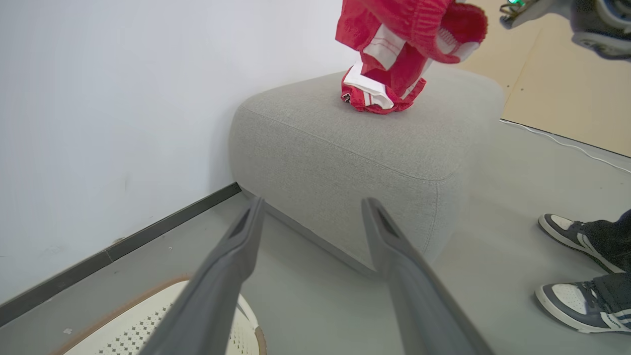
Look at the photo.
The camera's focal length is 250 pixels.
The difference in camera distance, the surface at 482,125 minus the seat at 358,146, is 12.8 cm.
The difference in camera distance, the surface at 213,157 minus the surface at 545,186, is -32.2 cm.
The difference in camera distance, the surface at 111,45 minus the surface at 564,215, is -44.5 cm.
